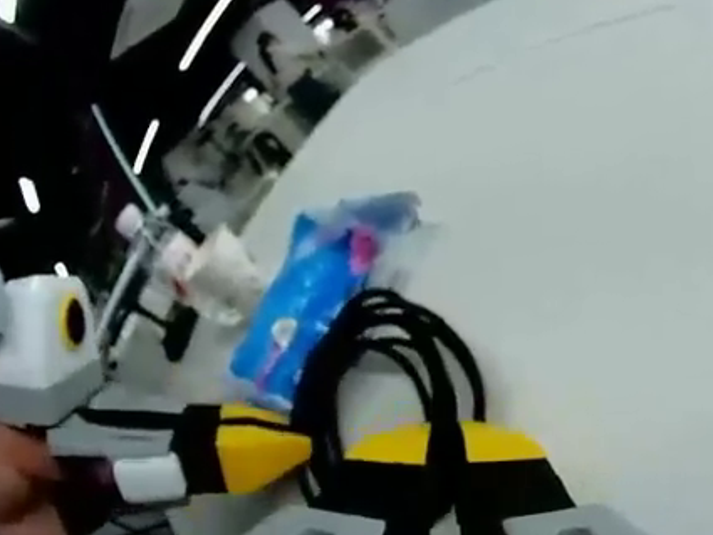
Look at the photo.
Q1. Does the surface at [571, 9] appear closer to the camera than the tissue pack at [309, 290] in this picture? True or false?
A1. False.

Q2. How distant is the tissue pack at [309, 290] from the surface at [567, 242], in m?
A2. 0.171 metres.

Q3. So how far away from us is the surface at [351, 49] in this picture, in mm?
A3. 2460 millimetres.

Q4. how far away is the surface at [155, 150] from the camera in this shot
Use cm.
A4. 397.4 centimetres.

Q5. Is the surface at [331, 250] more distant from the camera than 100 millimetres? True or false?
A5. True.

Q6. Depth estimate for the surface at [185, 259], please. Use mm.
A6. 349 millimetres.

